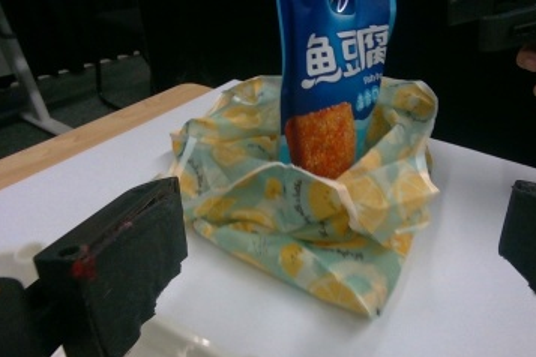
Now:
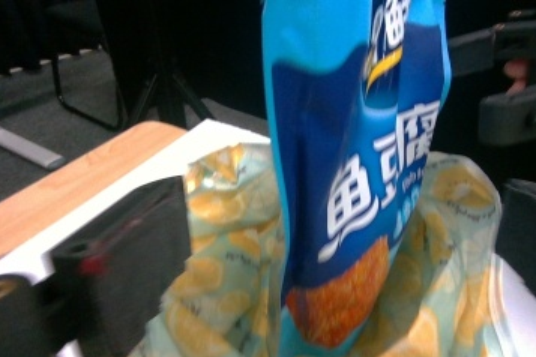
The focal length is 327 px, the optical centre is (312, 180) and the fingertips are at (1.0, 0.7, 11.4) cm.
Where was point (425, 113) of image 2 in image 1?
[378, 31]
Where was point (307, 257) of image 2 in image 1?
[295, 80]
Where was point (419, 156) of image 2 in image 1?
[376, 63]
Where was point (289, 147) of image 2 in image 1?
[285, 5]
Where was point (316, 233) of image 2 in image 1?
[299, 66]
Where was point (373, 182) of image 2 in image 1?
[337, 57]
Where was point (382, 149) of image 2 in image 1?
[343, 38]
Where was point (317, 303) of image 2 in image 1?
[304, 130]
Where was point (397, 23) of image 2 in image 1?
out of view
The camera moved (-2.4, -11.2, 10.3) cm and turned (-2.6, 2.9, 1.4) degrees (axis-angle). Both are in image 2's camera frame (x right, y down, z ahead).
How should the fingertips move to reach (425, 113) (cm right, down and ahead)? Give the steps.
Match in image 1: (378, 31)
Lens distortion: small
Corrected for the turn = (378, 31) rotated by (2.6, -2.9, -1.4) degrees = (358, 13)
Disparity in y = 13 - 113 = -100 px
Pixels from centre = 13 - 180 = -167 px
Depth = (focal length · move down - pixels from centre · move ahead) / disparity = (327 · (-11.2) - (-167) · 10.3) / (-100) = (-3662.4 - (-1720.1)) / (-100) = -1942.3 / (-100) = 19.4 cm
Right of the camera = (x - centre x) · depth / focal length = (425 - 312) · 19.4 / 327 = 6.7 cm
Down from the camera = (y - centre y) · depth / focal length = (113 - 180) · 19.4 / 327 = -4.0 cm
Offset = (right, down, depth) - fingertips = (6.7, -4.0, 19.4) - (1.0, 0.7, 11.4) = (5.7, -4.7, 8.0) cm
Would the fingertips close on that exact spot? no
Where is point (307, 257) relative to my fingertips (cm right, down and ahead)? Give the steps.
Match in image 1: (295, 80)
Lens distortion: small
Corrected for the turn = (295, 80) rotated by (2.6, -2.9, -1.4) degrees = (275, 64)
Disparity in y = 64 - 257 = -193 px
Pixels from centre = 64 - 180 = -116 px
Depth = (focal length · move down - pixels from centre · move ahead) / disparity = (327 · (-11.2) - (-116) · 10.3) / (-193) = (-3662.4 - (-1194.8)) / (-193) = -2467.6 / (-193) = 12.8 cm
Right of the camera = (x - centre x) · depth / focal length = (307 - 312) · 12.8 / 327 = -0.2 cm
Down from the camera = (y - centre y) · depth / focal length = (257 - 180) · 12.8 / 327 = 3.0 cm
Offset = (right, down, depth) - fingertips = (-0.2, 3.0, 12.8) - (1.0, 0.7, 11.4) = (-1.2, 2.3, 1.4) cm
Would the fingertips close on that exact spot? no
